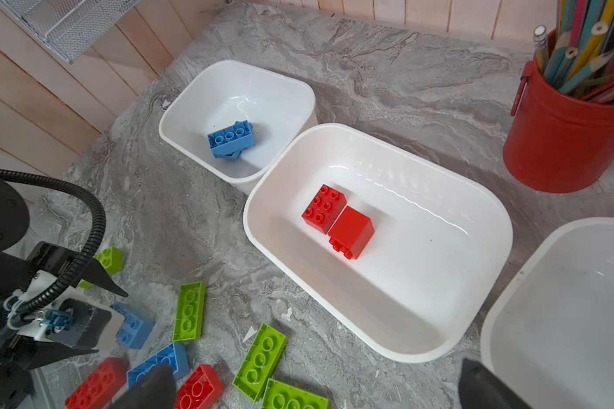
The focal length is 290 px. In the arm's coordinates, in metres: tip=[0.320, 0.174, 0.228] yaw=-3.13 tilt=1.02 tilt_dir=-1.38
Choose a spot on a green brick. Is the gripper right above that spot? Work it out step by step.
Green brick: pixel (269, 342)
Going straight down, the gripper lands at: (387, 392)
Error right in the image ≈ -0.120 m
Error up in the image ≈ 0.043 m
Image right, in the arm's axes = (cos(yaw), sin(yaw)) = (cos(-3.13), sin(-3.13)) = (-1.000, -0.012)
Image up, in the arm's axes = (-sin(yaw), cos(yaw)) = (0.012, -1.000)
Move = error right × image right + error up × image up = -0.120 × (-1.000, -0.012) + 0.043 × (0.012, -1.000) = (0.121, -0.042) m
New position = tip + move = (0.320, 0.174) + (0.121, -0.042) = (0.441, 0.132) m
Length of the move = √(0.121² + (-0.042)²) = 0.128 m
Lined up (within 0.02 m)? 0.128 ≥ 0.02, so no
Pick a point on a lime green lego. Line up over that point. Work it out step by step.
Lime green lego: pixel (191, 297)
Going straight down, the gripper lands at: (387, 392)
Error right in the image ≈ -0.234 m
Error up in the image ≈ 0.098 m
Image right, in the arm's axes = (cos(yaw), sin(yaw)) = (cos(-3.13), sin(-3.13)) = (-1.000, -0.012)
Image up, in the arm's axes = (-sin(yaw), cos(yaw)) = (0.012, -1.000)
Move = error right × image right + error up × image up = -0.234 × (-1.000, -0.012) + 0.098 × (0.012, -1.000) = (0.235, -0.095) m
New position = tip + move = (0.320, 0.174) + (0.235, -0.095) = (0.555, 0.079) m
Length of the move = √(0.235² + (-0.095)²) = 0.253 m
Lined up before moving (within 0.02 m)? 0.253 ≥ 0.02, so no
